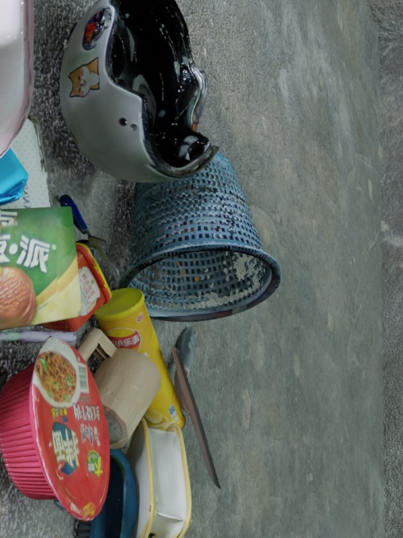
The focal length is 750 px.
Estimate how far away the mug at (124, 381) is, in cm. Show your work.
Edge pixels: (93, 328), (130, 441)
True size across the line of sight ≈ 15.0 cm
Size in the image = √((130 - 93)² + (441 - 328)²) = 119 px
Depth = focal length × true size / size in the image = 750 × 15.0 / 119 = 94.5 cm
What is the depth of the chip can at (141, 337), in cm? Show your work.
Edge pixels: (114, 290), (159, 428)
True size across the line of sight ≈ 19.9 cm
Size in the image = √((159 - 114)² + (428 - 290)²) = 145 px
Depth = focal length × true size / size in the image = 750 × 19.9 / 145 = 102.9 cm
